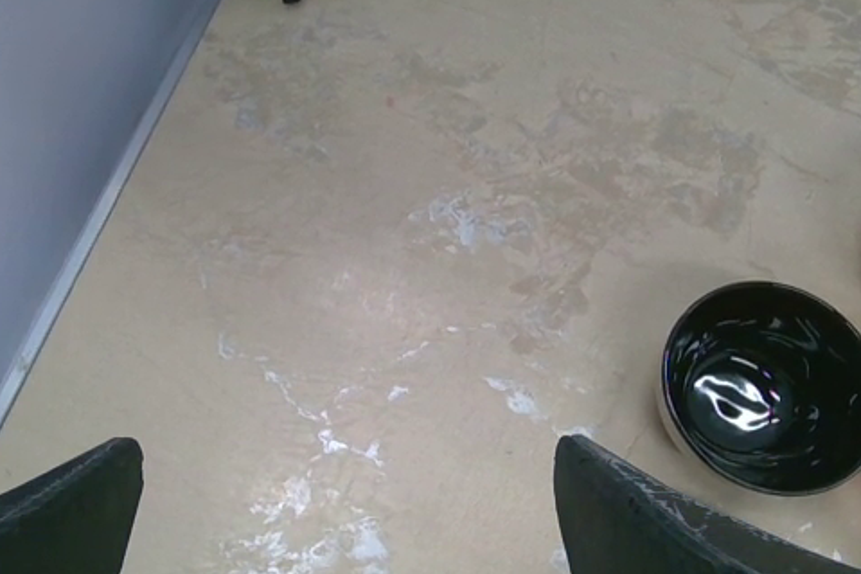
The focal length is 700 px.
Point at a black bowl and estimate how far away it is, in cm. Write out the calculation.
Location: (773, 396)
Edge pixels: (772, 283), (772, 492)
Span in the image = 492 − 283 = 209 px
True span ≈ 10.9 cm
Depth = focal length × true span ÷ span in the image = 700 × 10.9 ÷ 209 = 36.5 cm
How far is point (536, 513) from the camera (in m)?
0.394
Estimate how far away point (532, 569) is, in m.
0.385
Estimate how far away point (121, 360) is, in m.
0.426
